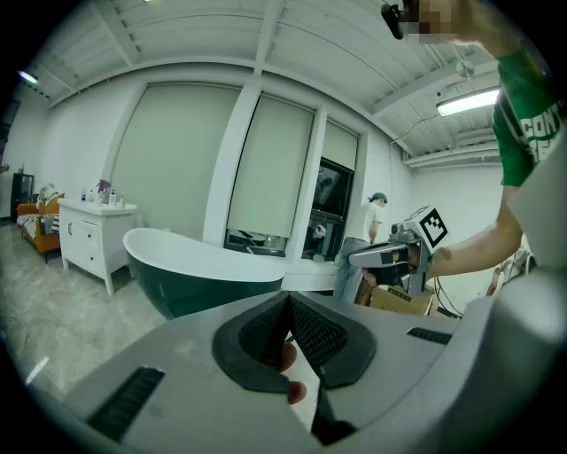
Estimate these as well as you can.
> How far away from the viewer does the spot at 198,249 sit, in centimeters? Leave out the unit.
113.6
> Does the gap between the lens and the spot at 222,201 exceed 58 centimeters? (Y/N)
Y
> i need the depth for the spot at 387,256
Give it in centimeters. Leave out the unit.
18.9
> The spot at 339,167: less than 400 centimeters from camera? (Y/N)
Y
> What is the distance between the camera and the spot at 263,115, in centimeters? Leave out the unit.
140.7
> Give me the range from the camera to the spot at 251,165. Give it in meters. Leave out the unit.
1.463
